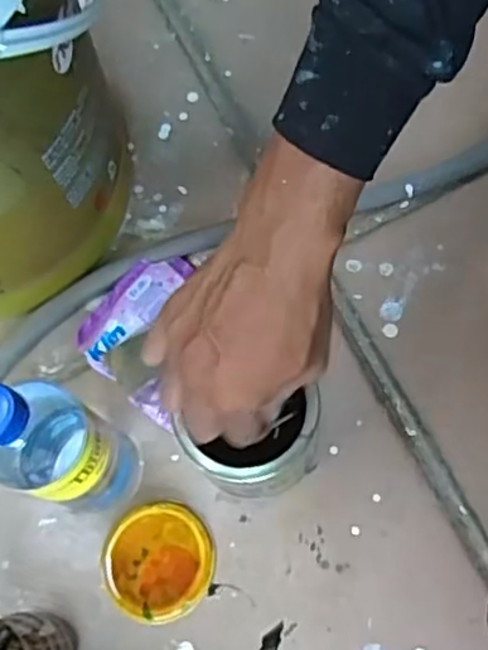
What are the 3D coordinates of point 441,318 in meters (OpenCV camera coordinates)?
(0.170, -0.008, 0.632)

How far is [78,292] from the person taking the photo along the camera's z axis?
25.75 inches

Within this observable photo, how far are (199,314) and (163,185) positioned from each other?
0.305m

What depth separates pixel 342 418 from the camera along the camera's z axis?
0.615 m

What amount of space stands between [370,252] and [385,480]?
0.193m

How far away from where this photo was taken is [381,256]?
25.59 inches

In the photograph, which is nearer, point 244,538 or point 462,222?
point 244,538

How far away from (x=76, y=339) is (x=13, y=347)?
5.1cm

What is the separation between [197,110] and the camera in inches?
28.18

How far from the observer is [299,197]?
370 mm

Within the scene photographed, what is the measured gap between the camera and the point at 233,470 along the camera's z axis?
49.9 centimetres

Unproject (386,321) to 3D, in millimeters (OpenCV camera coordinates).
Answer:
(123, -5, 636)

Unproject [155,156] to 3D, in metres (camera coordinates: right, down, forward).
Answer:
(-0.082, -0.161, 0.702)

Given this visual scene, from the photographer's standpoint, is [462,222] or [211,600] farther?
[462,222]

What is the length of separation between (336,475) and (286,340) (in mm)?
237

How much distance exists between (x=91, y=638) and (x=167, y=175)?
15.12 inches

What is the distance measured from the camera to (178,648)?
0.577 metres

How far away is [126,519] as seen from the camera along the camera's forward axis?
1.969 feet

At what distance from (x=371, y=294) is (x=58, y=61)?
1.045 feet

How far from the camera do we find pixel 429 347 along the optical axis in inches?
24.73

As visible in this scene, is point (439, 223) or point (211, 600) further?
point (439, 223)
